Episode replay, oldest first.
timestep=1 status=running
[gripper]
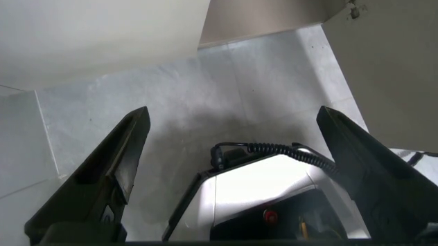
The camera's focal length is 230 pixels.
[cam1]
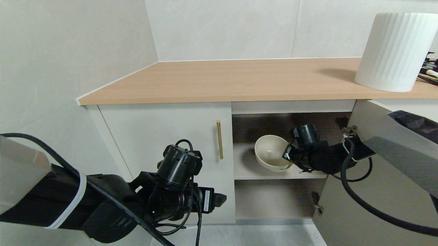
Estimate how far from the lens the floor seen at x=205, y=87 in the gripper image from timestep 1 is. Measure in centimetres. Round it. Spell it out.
Seventy centimetres.
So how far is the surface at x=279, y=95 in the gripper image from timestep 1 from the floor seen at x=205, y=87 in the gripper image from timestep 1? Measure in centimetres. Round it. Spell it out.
Twenty-four centimetres.
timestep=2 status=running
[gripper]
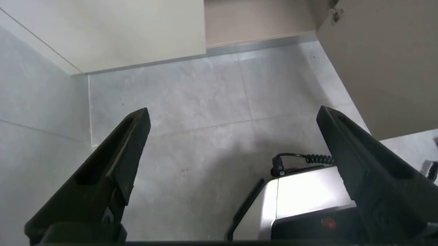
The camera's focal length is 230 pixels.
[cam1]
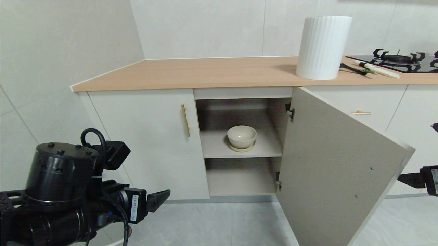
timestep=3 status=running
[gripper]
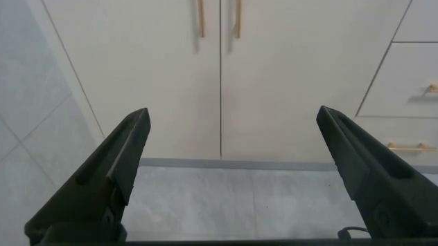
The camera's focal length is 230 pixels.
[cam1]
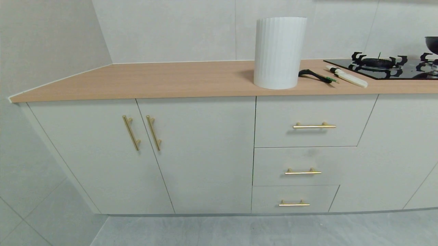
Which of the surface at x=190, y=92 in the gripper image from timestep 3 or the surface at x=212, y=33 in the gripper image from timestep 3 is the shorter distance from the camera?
The surface at x=212, y=33 in the gripper image from timestep 3.
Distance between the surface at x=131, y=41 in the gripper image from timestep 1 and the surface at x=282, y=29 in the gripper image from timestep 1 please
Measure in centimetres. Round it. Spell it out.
Thirty-nine centimetres.
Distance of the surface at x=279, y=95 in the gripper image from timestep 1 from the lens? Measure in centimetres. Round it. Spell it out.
Seventy-four centimetres.
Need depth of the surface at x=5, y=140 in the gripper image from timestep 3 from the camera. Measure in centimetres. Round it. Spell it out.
Forty-seven centimetres.
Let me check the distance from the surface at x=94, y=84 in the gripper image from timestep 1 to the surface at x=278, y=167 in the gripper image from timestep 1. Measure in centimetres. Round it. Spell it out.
Fifty-four centimetres.
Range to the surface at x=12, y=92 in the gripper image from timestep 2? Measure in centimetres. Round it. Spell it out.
Forty-eight centimetres.
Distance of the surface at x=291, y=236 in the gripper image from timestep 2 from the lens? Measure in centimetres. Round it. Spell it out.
Forty-nine centimetres.
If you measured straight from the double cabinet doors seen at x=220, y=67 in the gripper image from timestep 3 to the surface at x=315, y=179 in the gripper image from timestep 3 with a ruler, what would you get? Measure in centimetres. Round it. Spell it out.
Fifty-nine centimetres.
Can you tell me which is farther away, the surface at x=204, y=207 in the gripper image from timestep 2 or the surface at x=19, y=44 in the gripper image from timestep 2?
The surface at x=204, y=207 in the gripper image from timestep 2.
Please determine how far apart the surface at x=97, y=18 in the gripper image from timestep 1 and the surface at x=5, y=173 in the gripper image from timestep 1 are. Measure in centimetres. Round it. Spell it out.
Thirty-nine centimetres.
